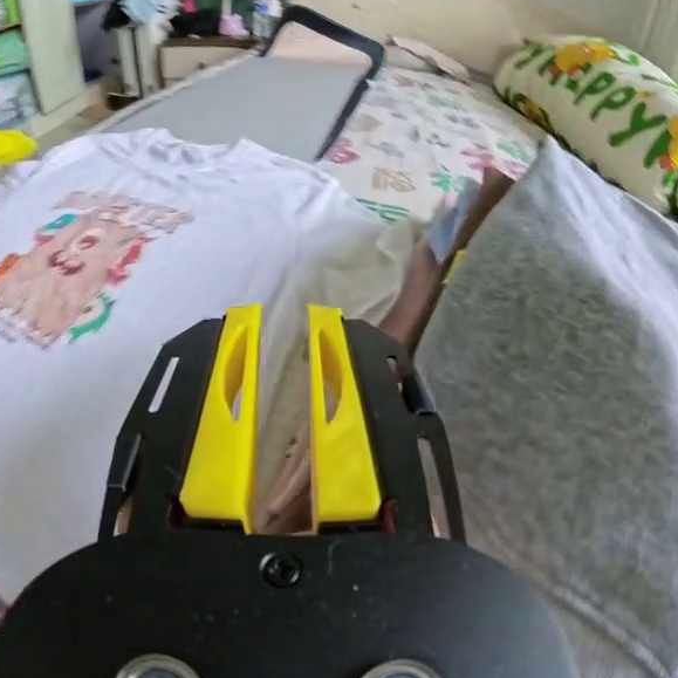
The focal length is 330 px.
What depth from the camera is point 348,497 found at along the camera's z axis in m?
0.064

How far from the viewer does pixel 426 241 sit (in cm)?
35.1

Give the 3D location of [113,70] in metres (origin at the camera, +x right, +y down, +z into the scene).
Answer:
(-1.804, -2.233, 1.735)

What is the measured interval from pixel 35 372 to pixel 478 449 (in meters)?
0.353

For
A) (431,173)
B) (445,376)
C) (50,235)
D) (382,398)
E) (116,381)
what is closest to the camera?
(382,398)

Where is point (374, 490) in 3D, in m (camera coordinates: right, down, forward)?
(0.008, 0.031, 0.066)

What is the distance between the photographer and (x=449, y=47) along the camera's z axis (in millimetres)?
1382

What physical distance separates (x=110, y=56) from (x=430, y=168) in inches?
117.12

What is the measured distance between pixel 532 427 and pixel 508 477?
0.086 ft

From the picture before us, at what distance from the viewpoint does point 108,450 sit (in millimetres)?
206

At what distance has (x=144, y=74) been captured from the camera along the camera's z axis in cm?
138.3

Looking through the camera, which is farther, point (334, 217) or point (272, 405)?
point (334, 217)

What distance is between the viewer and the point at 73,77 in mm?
1375

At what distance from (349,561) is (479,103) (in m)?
1.518

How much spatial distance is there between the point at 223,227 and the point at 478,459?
0.352 meters

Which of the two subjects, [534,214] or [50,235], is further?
[50,235]

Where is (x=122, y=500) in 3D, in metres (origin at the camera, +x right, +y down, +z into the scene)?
(-0.045, 0.036, 0.056)

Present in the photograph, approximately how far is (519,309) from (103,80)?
3.238 m

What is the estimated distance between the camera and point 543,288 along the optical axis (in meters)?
0.171

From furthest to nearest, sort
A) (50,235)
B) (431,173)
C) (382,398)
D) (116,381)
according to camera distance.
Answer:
(431,173) > (50,235) > (116,381) > (382,398)

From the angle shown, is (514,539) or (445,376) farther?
(445,376)

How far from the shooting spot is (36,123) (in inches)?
51.31

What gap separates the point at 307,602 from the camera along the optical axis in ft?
0.138
